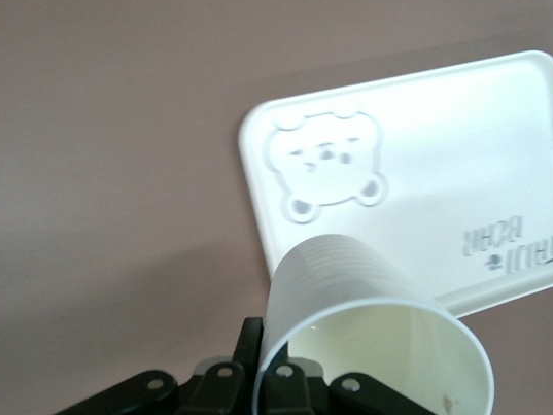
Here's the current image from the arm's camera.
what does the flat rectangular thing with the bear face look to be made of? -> white plastic
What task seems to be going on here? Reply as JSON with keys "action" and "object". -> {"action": "holding or moving with the gripper", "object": "white cup"}
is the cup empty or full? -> looks empty
Quick one: how much further out is the surface at (211, 108) than the surface at (241, 390)? Measure in cm. -> 20.8
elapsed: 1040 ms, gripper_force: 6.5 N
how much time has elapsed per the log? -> 1040 ms
